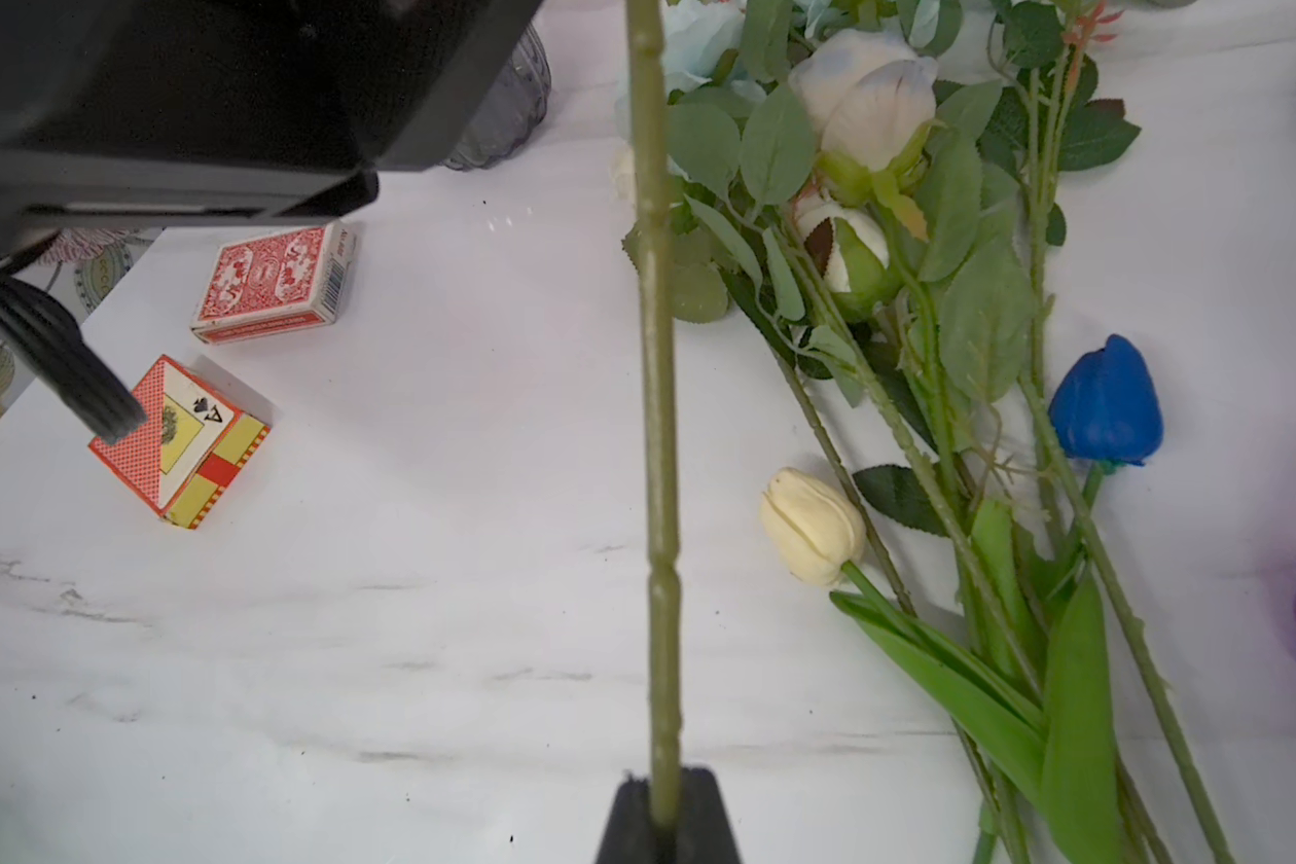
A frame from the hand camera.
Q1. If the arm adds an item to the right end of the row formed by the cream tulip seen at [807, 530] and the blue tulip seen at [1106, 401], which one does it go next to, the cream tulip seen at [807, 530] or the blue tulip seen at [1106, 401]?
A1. The blue tulip

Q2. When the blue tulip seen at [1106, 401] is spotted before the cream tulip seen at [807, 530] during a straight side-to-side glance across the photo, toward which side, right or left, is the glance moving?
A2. Left

